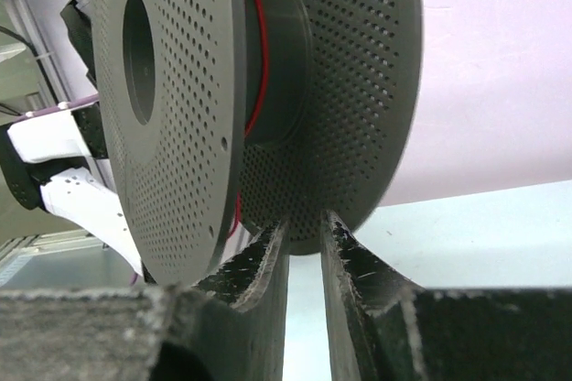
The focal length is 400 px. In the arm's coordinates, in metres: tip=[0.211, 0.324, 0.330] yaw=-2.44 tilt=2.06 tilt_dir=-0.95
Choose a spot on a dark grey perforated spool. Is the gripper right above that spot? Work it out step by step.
Dark grey perforated spool: at (330, 168)
Spot straight below the gripper: below the image
Gap right in the image: about 0.012 m
Gap up in the image: about 0.021 m
Image right, in the arm's axes = (cos(yaw), sin(yaw)) = (cos(-2.44), sin(-2.44)) = (-0.764, -0.645)
Image up, in the arm's axes = (-sin(yaw), cos(yaw)) = (0.645, -0.764)
Move = gap right * image right + gap up * image up = 0.012 * (-0.764, -0.645) + 0.021 * (0.645, -0.764) = (0.004, -0.024) m
Goal = tip + move = (0.211, 0.324) + (0.004, -0.024) = (0.215, 0.300) m
Distance to move = sqrt(0.004^2 + (-0.024)^2) = 0.024 m
Lined up (within 0.02 m)? 0.024 >= 0.02, so no
